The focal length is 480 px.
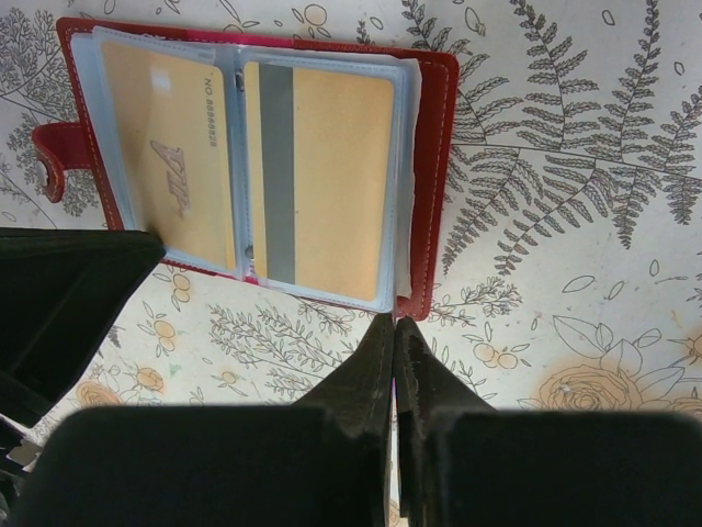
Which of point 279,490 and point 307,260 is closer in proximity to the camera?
point 279,490

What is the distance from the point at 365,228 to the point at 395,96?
4.9 cm

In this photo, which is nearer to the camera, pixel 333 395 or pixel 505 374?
pixel 333 395

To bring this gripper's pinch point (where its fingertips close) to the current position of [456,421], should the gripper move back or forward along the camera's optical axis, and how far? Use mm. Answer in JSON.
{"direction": "back", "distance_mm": 116}

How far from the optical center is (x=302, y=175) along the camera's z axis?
178mm

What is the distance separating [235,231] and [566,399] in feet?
0.516

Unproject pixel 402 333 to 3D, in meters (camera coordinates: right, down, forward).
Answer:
(0.014, 0.018, 0.125)

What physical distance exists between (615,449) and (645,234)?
151 millimetres

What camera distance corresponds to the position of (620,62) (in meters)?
0.136

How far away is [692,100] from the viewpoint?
0.133m

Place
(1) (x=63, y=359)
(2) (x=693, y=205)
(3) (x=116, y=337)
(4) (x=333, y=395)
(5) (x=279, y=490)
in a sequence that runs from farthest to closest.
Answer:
(3) (x=116, y=337)
(1) (x=63, y=359)
(2) (x=693, y=205)
(4) (x=333, y=395)
(5) (x=279, y=490)

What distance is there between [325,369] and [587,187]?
0.146 m

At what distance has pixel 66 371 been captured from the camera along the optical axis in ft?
0.621

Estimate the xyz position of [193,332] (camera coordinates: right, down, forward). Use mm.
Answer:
(-82, 36, 257)

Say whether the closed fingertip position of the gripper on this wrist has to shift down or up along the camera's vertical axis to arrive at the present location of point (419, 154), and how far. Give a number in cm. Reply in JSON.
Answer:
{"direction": "up", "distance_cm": 5.8}

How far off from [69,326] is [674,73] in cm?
22.9

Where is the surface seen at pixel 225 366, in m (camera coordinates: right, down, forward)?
(-0.066, 0.055, 0.260)

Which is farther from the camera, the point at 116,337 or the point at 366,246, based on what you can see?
the point at 116,337

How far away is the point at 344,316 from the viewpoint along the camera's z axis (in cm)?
21.6

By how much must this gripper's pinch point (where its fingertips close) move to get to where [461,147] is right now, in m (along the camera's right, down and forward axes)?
(0.025, -0.061, 0.016)

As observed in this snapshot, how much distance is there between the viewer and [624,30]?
0.132m

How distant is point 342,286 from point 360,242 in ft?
0.073

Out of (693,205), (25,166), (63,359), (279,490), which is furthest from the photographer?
(25,166)

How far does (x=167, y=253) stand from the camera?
0.229 metres

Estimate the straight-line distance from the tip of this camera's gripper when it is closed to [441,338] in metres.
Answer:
0.061

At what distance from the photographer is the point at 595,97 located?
0.467ft

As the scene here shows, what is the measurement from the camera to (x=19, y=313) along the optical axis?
0.580 ft
